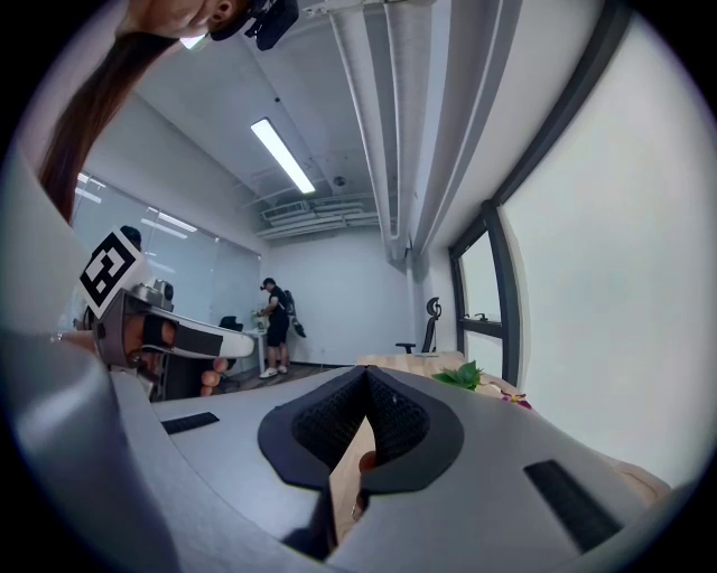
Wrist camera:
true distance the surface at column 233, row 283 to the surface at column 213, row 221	1.16 m
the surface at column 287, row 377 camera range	2.44 m
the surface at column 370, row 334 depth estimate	2.97 m
